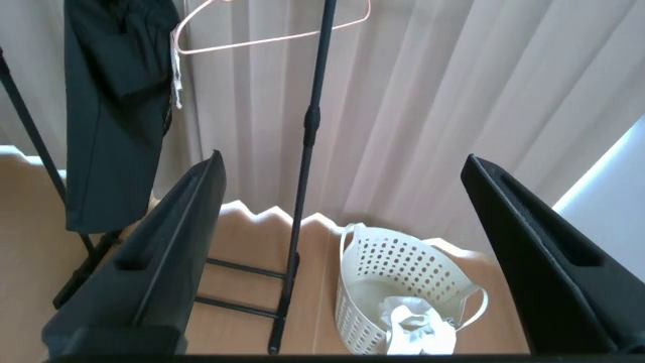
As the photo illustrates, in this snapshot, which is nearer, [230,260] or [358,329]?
[358,329]

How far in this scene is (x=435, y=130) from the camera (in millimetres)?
1144

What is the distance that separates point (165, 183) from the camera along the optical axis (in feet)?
4.82

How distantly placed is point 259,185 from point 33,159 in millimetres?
1133

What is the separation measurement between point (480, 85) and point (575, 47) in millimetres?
261

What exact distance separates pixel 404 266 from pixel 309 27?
3.062 ft

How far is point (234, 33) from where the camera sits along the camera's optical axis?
1.00 meters

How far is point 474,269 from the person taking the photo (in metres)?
1.57

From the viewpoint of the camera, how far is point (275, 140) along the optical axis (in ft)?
4.26

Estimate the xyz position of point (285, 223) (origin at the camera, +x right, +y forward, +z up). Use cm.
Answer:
(-16.4, 157.3, -18.9)

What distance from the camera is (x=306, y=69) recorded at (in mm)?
1054

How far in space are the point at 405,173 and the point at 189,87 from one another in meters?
0.87

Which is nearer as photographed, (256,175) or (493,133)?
(493,133)

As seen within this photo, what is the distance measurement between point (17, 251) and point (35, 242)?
6.0cm

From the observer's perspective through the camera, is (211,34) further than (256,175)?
No

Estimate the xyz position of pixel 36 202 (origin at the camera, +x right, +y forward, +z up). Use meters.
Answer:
(-1.259, 1.413, -0.076)

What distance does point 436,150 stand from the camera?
120.4 cm

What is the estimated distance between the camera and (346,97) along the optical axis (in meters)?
1.12

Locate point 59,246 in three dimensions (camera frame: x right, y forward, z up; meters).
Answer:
(-1.047, 1.282, -0.248)

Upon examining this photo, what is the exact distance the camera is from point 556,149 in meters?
1.15

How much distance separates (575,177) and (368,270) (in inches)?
35.05
